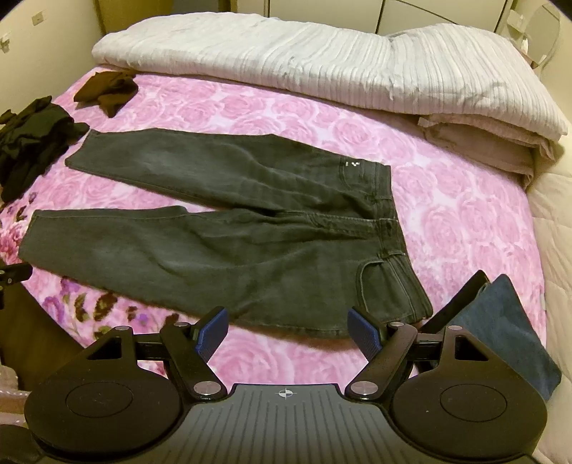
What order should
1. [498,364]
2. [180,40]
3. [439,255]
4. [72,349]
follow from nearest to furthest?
[498,364] → [72,349] → [439,255] → [180,40]

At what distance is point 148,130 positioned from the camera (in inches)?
23.46

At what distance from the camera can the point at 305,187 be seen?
52.8 cm

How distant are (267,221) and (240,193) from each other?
0.086 metres

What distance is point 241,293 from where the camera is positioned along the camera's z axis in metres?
0.413

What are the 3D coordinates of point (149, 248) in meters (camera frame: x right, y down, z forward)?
(-0.255, 0.003, 0.446)

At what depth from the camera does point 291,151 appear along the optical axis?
0.576m

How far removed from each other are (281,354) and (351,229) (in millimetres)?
251

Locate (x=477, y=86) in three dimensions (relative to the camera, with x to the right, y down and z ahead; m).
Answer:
(0.500, -0.427, 0.473)

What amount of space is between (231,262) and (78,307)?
32.0cm

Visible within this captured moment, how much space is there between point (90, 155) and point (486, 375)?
33.03 inches

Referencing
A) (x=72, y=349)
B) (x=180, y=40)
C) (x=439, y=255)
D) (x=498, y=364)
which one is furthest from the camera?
(x=180, y=40)

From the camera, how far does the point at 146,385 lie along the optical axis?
0.175 ft

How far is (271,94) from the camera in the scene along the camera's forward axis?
0.703m

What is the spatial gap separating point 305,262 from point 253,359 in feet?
0.588

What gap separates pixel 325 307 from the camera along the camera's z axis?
400 millimetres

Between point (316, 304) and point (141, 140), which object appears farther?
point (141, 140)

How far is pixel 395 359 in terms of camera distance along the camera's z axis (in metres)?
0.070

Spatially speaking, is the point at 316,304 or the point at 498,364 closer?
the point at 498,364

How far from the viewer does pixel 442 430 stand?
0.126ft

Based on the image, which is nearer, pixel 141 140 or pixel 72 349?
pixel 72 349

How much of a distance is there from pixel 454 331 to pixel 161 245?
18.74 inches

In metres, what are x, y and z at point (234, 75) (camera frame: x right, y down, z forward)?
(-0.171, -0.547, 0.707)
